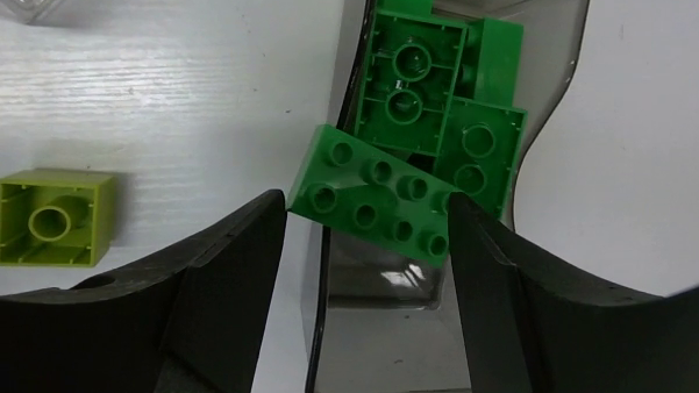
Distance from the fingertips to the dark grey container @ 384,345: 7.9 centimetres.
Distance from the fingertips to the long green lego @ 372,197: 0.4 centimetres.
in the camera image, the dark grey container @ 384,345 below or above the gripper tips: Below.
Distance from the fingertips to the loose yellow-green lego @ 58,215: 11.9 centimetres.
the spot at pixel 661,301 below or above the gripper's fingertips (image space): Below.
